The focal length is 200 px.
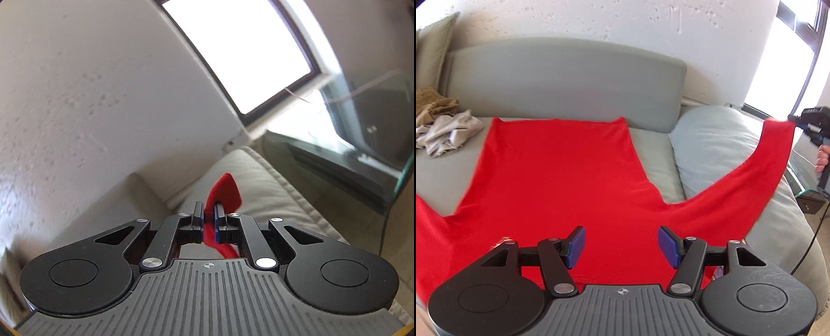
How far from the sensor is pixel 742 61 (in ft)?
2.009

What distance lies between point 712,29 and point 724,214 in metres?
0.657

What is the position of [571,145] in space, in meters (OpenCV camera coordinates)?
(-0.121, -0.054, 0.453)

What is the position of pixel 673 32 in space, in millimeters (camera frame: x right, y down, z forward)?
(176, -484, 570)

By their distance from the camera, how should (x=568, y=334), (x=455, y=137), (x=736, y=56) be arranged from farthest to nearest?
(x=736, y=56)
(x=455, y=137)
(x=568, y=334)

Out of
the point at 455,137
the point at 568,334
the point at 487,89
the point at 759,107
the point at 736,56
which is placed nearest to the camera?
the point at 568,334

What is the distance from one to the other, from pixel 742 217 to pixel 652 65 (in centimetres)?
48.9

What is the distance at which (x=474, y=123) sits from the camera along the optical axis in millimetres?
416

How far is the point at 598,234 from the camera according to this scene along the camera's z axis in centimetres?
27.8

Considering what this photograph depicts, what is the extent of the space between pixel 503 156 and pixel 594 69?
358mm

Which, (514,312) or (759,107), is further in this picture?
(759,107)

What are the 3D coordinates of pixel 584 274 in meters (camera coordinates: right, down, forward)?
(-0.048, 0.132, 0.220)

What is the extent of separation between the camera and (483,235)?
0.742 feet

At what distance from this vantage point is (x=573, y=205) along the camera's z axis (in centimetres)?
31.9

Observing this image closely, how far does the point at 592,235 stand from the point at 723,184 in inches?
10.59

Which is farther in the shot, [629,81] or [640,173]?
[629,81]

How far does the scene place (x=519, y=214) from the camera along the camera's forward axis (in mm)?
279

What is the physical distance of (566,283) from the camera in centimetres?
6.0

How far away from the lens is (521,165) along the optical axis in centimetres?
37.3

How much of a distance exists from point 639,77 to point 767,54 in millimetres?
724

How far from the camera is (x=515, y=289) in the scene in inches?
2.01

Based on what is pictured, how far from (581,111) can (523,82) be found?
22.0cm

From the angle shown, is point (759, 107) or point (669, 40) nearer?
point (669, 40)
